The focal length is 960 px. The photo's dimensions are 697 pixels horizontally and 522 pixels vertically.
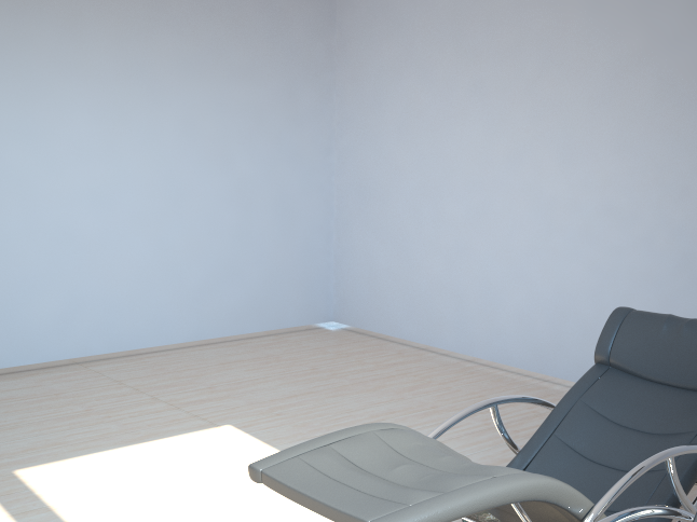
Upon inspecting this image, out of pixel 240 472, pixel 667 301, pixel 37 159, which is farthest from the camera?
pixel 37 159

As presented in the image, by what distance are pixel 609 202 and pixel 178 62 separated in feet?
10.9

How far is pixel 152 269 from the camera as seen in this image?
7.21m

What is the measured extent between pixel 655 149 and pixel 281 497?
10.2ft

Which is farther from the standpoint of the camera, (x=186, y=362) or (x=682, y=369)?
(x=186, y=362)

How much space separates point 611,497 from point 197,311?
5080mm

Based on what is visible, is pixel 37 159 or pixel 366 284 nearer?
pixel 37 159

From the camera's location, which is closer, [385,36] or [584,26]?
[584,26]

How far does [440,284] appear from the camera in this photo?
728 centimetres

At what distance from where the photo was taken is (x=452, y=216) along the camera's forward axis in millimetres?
7134

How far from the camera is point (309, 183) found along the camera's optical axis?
8.04 meters

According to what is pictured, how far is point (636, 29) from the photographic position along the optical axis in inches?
228

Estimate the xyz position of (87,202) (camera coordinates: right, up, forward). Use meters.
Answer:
(-1.82, 0.41, 6.84)

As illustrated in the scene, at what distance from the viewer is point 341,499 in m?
2.56

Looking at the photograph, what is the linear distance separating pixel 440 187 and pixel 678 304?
2159mm

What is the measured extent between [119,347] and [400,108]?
2803 mm

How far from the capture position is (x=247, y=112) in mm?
7586

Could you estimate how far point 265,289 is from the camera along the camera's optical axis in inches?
310

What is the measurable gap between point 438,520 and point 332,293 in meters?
5.92

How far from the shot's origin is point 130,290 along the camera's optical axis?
7.12 metres

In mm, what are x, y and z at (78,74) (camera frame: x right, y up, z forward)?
(-1847, 1276, 6696)

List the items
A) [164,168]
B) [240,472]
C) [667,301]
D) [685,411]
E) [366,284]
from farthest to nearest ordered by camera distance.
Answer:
1. [366,284]
2. [164,168]
3. [667,301]
4. [240,472]
5. [685,411]

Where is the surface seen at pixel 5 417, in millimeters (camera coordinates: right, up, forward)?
(-1957, -900, 5600)
